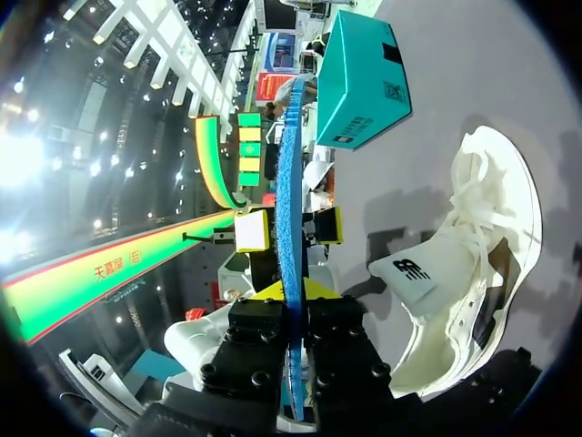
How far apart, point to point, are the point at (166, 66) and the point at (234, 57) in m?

3.69 m.

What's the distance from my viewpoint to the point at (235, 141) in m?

7.26 m.

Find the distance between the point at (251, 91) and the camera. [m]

6.95 m.

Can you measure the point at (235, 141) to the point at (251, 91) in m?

2.34 m.

